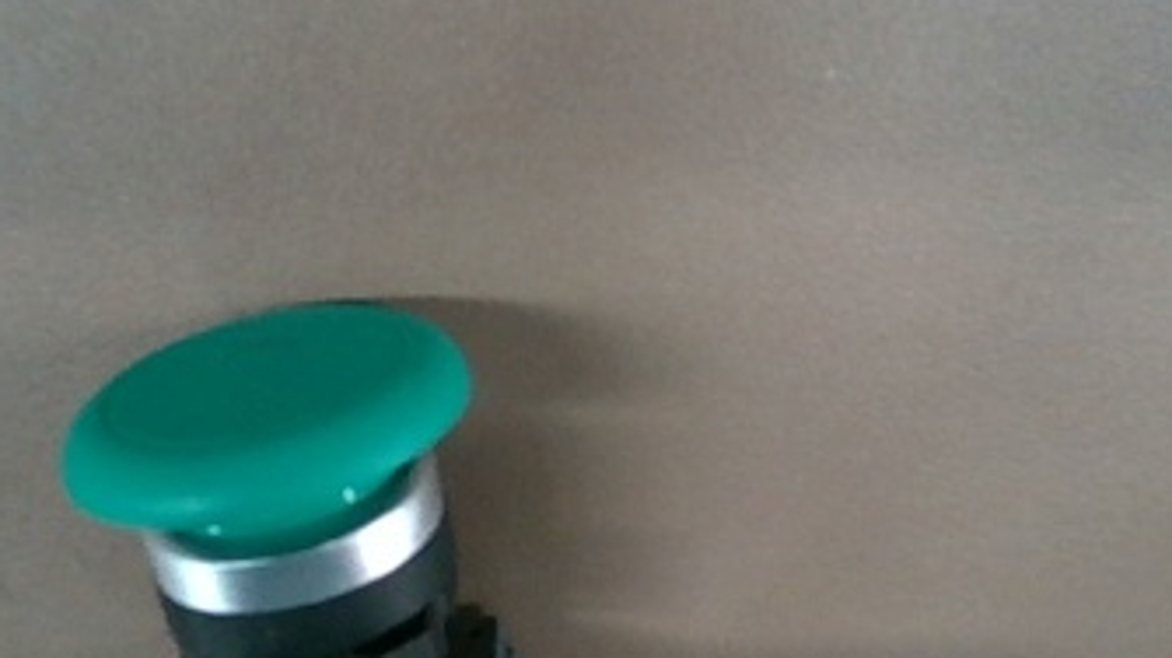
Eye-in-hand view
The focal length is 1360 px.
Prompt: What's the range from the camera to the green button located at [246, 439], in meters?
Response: Close to 0.123m.

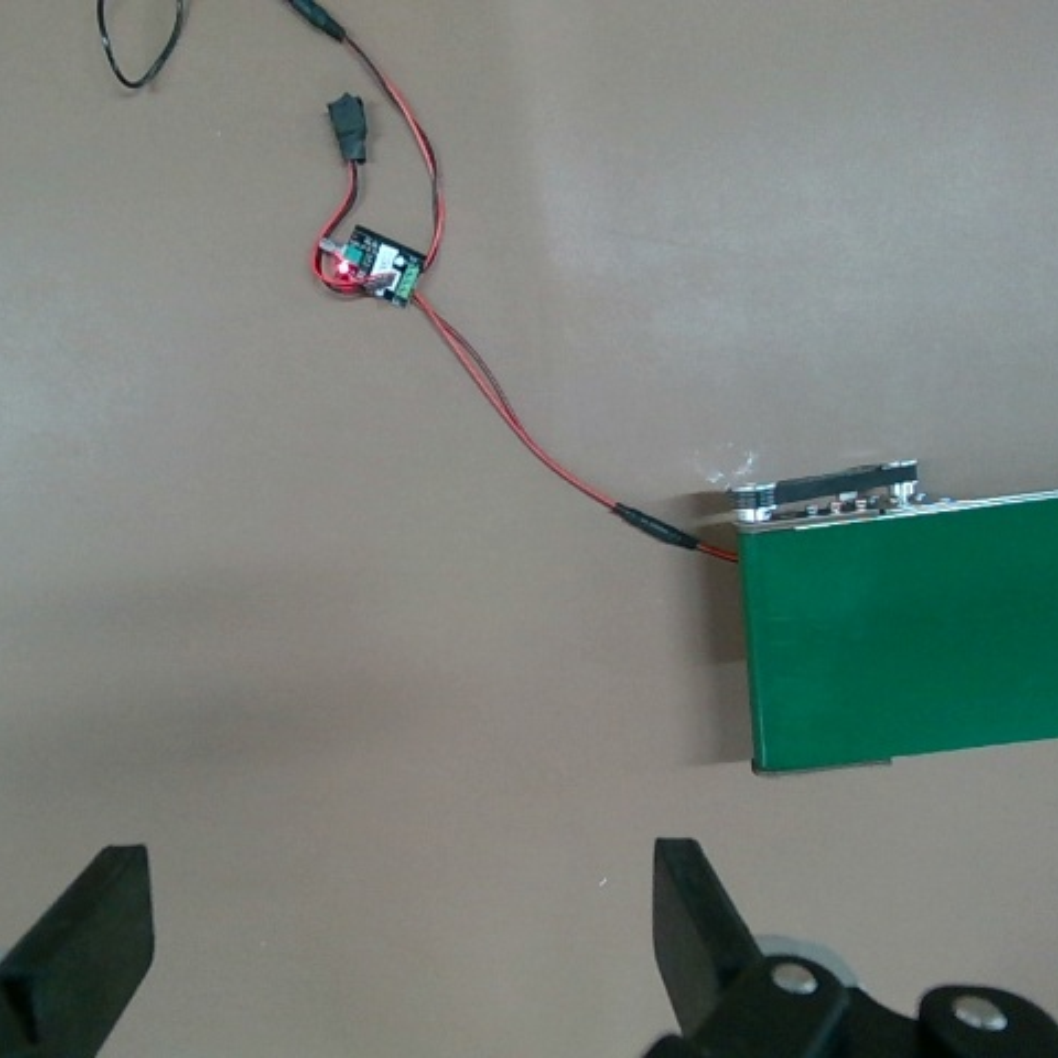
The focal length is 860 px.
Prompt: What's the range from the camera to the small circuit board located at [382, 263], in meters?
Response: Close to 0.535m.

